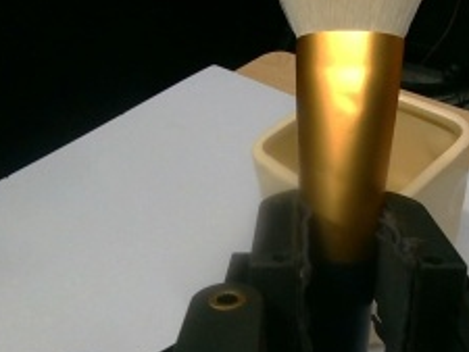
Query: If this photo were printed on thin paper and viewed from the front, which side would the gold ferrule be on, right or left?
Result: Right.
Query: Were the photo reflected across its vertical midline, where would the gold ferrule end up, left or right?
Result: Left.
